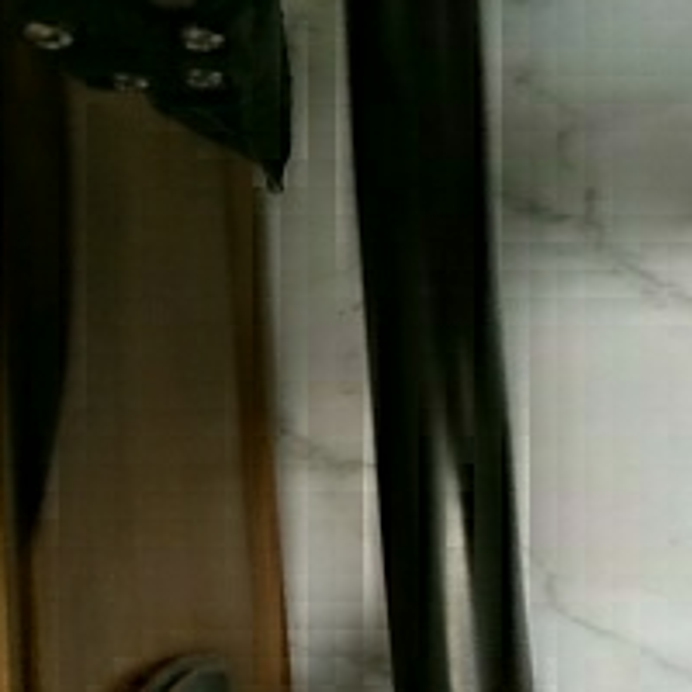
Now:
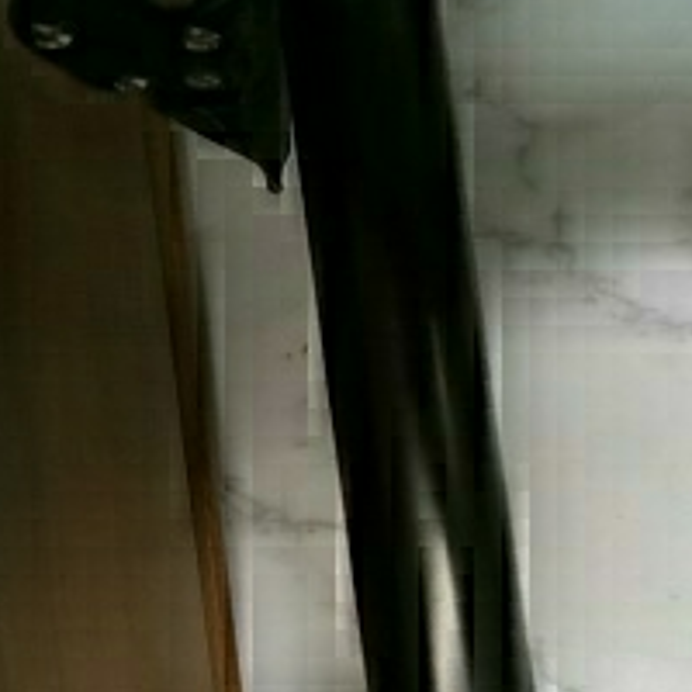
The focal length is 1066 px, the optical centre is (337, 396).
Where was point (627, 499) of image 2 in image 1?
[637, 453]
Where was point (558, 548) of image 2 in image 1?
[573, 494]
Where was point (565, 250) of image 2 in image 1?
[595, 226]
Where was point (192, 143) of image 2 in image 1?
hidden
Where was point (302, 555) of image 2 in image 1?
[343, 492]
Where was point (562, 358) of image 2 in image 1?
[585, 324]
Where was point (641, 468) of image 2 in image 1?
[651, 426]
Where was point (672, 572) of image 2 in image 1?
[674, 520]
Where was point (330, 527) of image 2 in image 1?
[370, 466]
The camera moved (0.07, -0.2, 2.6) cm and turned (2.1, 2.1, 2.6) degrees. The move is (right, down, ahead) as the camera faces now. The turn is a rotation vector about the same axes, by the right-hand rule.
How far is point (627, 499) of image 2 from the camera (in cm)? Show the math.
Same point in image 1: (637, 453)
Lens distortion: small
With the camera's turn undone = (637, 453) rotated by (-2.1, -2.1, -2.6) degrees = (599, 479)
Disparity in x = 599 − 627 = -28 px
Pixels from centre = 599 − 337 = 262 px
Depth = (focal length × move right − pixels from centre × move ahead) / disparity = (1066 × 0.07 − 262 × 2.6) / (-28) = (74.62 − 681.2) / (-28) = -606.58 / (-28) = 21.7 cm
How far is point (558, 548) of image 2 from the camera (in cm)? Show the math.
Same point in image 1: (573, 494)
Lens distortion: small
With the camera's turn undone = (573, 494) rotated by (-2.1, -2.1, -2.6) degrees = (538, 523)
Disparity in y = 523 − 548 = -25 px
Pixels from centre = 523 − 396 = 127 px
Depth = (focal length × move down − pixels from centre × move ahead) / disparity = (1066 × (-0.2) − 127 × 2.6) / (-25) = (-213.2 − 330.2) / (-25) = -543.4 / (-25) = 21.7 cm
